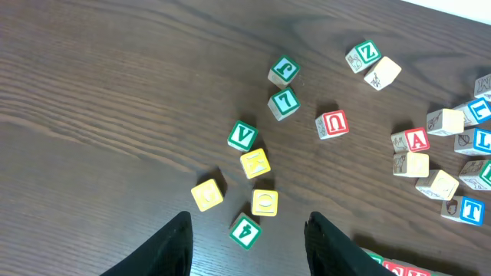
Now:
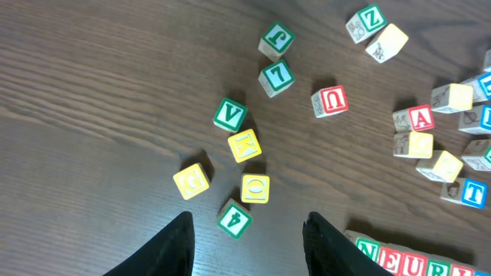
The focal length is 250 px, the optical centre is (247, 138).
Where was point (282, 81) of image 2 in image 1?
[289, 106]
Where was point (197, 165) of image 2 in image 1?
[212, 180]
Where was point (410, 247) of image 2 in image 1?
[413, 264]
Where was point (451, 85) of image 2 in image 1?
[443, 110]
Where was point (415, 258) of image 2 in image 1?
[418, 273]
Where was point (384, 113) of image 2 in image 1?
[383, 135]
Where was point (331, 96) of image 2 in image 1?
[333, 119]
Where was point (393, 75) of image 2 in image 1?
[390, 101]
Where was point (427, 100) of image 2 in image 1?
[423, 123]
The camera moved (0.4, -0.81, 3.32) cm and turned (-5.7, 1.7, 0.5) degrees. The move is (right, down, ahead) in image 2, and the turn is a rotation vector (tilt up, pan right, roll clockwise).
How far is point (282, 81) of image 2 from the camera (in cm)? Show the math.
In image 1: (289, 106)
Lens distortion: small
Corrected for the turn = (289, 106) rotated by (5.7, -1.7, -0.5) degrees = (282, 80)
Parallax in y = 80 − 81 = -1 px, too small to triangulate
Estimated depth ≈ 28.7 cm
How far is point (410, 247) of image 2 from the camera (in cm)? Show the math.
In image 1: (413, 264)
Lens distortion: small
Corrected for the turn = (413, 264) rotated by (5.7, -1.7, -0.5) degrees = (397, 231)
Parallax in y = 231 − 247 = -16 px
Pixels from centre = 231 − 138 = 93 px
Depth = (focal length × move down − pixels from centre × move ahead) ÷ parallax = (250 × (-0.81) − 93 × 3.32) ÷ (-16) = (-202.5 − 308.76) ÷ (-16) = -511.26 ÷ (-16) = 32.0 cm
